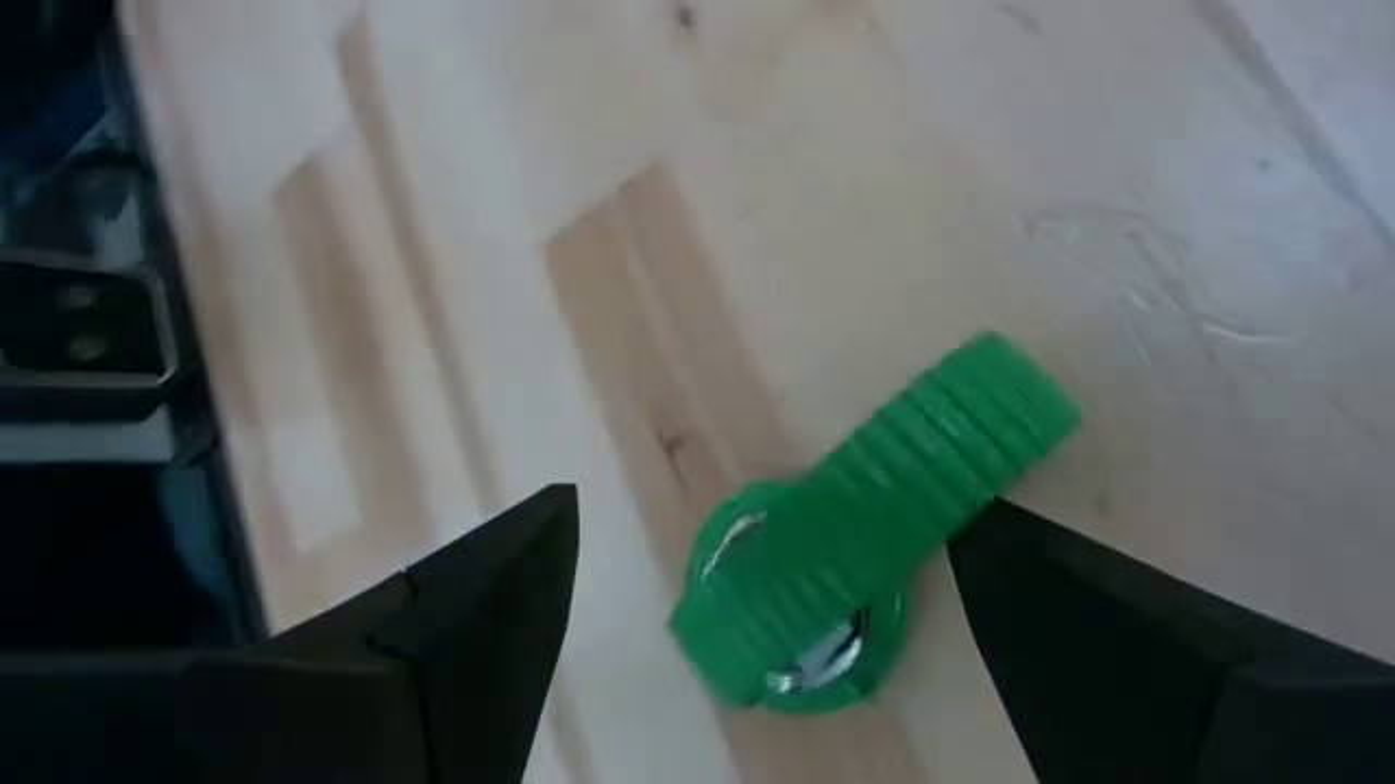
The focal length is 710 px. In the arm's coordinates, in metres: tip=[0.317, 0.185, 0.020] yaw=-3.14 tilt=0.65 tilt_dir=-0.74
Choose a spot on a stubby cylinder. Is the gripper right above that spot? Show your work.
Stubby cylinder: at (872, 543)
Spot straight below the gripper: (767, 516)
Error right in the picture ≈ 0.018 m
Error up in the picture ≈ -0.002 m
Picture right, in the arm's axes = (cos(yaw), sin(yaw)) = (cos(-3.14), sin(-3.14)) = (-1.000, -0.002)
Picture up, in the arm's axes = (-sin(yaw), cos(yaw)) = (0.002, -1.000)
Move = error right · picture right + error up · picture up = 0.018 · (-1.000, -0.002) + (-0.002) · (0.002, -1.000) = (-0.018, 0.002) m
Goal = tip + move = (0.317, 0.185) + (-0.018, 0.002) = (0.299, 0.187) m
Distance to move = √((-0.018)² + 0.002²) = 0.018 m
Lined up (within 0.02 m)? 0.018 < 0.02, so yes
